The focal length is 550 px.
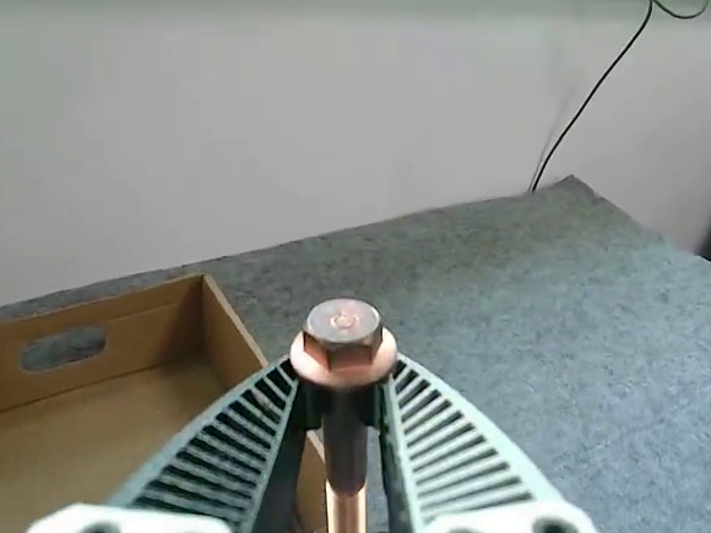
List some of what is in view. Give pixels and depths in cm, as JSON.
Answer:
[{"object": "copper bolt", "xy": [345, 351], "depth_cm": 10.5}]

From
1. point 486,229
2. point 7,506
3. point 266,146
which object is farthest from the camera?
point 486,229

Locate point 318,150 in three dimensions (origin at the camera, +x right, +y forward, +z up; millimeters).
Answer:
(-33, 487, 102)

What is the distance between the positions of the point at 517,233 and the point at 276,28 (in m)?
0.342

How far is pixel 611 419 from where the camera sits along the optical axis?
389mm

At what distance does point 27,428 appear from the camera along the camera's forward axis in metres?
0.328

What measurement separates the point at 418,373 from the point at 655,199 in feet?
2.938

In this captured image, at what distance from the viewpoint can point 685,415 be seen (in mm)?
399

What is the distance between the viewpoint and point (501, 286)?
20.40 inches

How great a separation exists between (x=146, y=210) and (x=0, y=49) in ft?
0.466

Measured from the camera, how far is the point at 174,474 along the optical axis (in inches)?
3.47

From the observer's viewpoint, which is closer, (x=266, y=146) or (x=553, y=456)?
(x=553, y=456)

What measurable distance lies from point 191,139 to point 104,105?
0.212 feet

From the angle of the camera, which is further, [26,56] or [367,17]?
[367,17]

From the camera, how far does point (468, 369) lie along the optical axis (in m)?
0.416

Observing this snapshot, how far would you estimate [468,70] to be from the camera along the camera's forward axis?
532 mm

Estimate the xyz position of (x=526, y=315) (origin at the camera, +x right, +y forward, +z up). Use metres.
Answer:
(0.150, 0.483, -0.043)

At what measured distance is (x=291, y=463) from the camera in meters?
0.103
